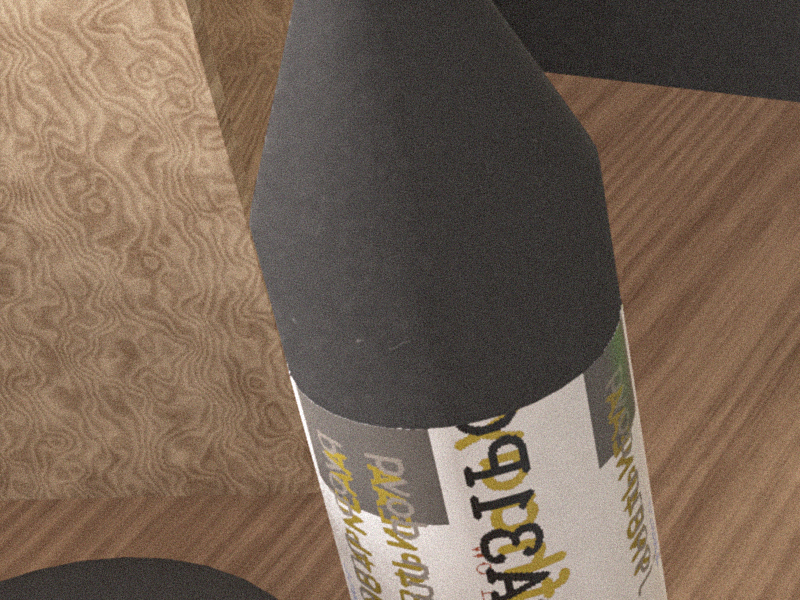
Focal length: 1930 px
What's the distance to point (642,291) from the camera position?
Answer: 69.4 centimeters
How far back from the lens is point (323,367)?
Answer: 40.5 centimeters
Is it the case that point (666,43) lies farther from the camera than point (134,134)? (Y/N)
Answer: Y
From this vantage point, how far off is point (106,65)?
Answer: 55.3 centimeters
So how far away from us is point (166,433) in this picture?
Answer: 63.1 centimeters
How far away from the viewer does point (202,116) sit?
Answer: 55.7 centimeters
